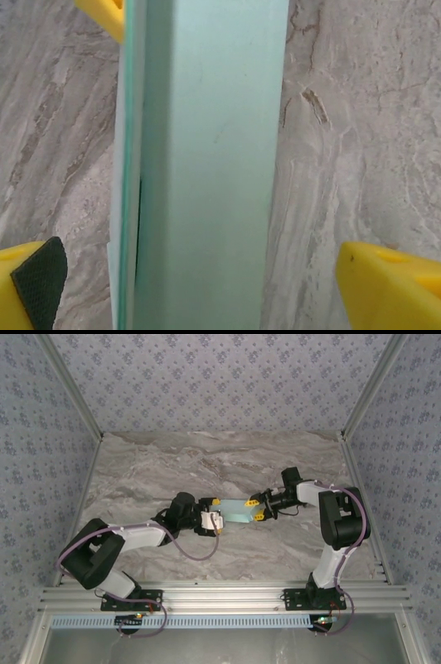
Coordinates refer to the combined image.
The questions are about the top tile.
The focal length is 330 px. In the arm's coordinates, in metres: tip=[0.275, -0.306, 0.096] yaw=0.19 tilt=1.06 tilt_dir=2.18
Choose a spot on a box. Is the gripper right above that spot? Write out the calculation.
Box: pixel (206, 146)
Going straight down, the gripper lands at: (299, 277)
Gap right in the picture ≈ 0.019 m, after correcting for the viewing angle (in raw pixels, the point is left of the landing spot)
Gap up in the picture ≈ 0.022 m
Picture right, in the arm's axes = (cos(yaw), sin(yaw)) = (cos(0.19), sin(0.19)) = (0.982, 0.189)
Picture up, in the arm's axes = (-sin(yaw), cos(yaw)) = (-0.189, 0.982)
Move = gap right × picture right + gap up × picture up = 0.019 × (0.982, 0.189) + 0.022 × (-0.189, 0.982) = (0.014, 0.025) m
Target = tip + move = (0.275, -0.306) + (0.014, 0.025) = (0.289, -0.281) m
Distance to move = √(0.014² + 0.025²) = 0.029 m
Lined up (within 0.02 m)? 0.029 ≥ 0.02, so no
